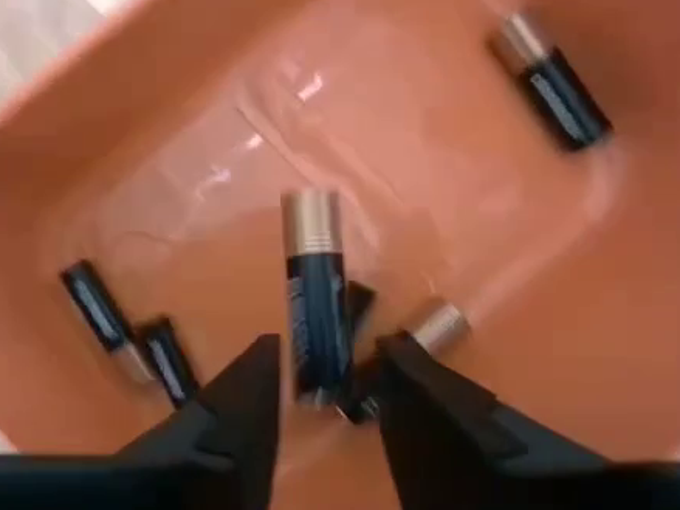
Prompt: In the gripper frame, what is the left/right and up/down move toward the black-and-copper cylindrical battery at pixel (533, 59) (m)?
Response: The alignment correction needed for the black-and-copper cylindrical battery at pixel (533, 59) in the gripper frame is 0.065 meters right and 0.061 meters up.

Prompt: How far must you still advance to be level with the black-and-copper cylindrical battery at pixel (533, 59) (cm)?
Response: The black-and-copper cylindrical battery at pixel (533, 59) lies ahead of the gripper tips, along the gripper axis, by 6.9 centimeters.

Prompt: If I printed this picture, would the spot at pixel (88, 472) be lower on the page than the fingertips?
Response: Yes.

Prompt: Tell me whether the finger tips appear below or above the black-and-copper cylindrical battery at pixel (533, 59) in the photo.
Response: In the photo, the finger tips are below the black-and-copper cylindrical battery at pixel (533, 59).

